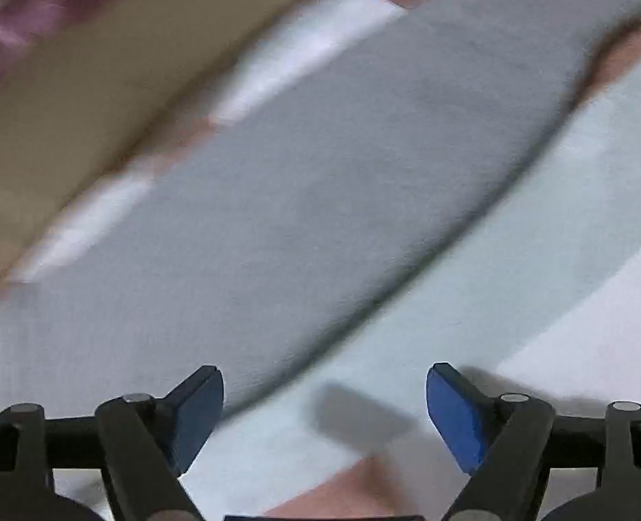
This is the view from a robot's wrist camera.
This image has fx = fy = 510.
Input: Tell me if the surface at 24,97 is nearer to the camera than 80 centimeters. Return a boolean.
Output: true
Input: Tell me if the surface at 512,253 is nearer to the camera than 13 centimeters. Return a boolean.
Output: false
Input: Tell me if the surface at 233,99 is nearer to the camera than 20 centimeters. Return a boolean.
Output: false
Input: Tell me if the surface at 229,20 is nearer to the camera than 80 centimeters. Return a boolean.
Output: true
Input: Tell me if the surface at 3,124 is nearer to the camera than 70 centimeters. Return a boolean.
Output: true
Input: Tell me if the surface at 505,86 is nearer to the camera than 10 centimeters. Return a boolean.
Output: false
